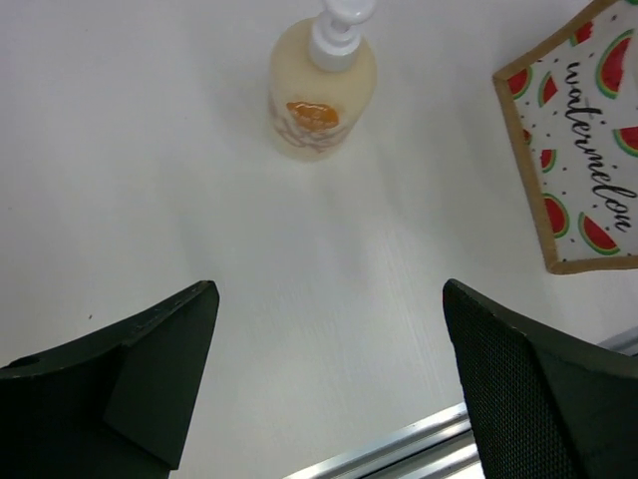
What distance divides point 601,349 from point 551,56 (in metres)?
0.370

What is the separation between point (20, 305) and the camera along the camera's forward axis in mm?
324

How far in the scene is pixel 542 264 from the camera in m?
0.410

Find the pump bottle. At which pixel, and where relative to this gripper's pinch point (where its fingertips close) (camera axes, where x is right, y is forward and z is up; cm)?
(321, 89), offset (-0.3, 10.2, 11.6)

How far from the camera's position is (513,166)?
16.28 inches

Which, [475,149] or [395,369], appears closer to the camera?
[395,369]

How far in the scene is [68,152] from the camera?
34.0cm

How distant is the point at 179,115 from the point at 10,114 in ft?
0.463

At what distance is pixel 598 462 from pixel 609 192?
0.341 metres

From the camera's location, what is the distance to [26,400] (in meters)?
0.061

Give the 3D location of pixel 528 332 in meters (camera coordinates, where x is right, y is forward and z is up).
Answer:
(0.048, 0.091, -0.022)

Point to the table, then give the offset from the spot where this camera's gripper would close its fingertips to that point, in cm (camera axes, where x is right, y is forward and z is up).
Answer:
[121, 150], offset (-18.4, 19.8, 10.0)

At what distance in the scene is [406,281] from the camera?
0.383 metres

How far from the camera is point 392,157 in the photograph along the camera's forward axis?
39.1 cm

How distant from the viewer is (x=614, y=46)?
0.965ft

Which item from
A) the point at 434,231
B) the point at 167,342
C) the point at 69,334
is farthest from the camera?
the point at 434,231

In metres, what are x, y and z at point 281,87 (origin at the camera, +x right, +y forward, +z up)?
(-0.029, 0.263, 0.103)

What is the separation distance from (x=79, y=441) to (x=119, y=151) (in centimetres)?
32.8

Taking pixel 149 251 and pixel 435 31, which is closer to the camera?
pixel 149 251
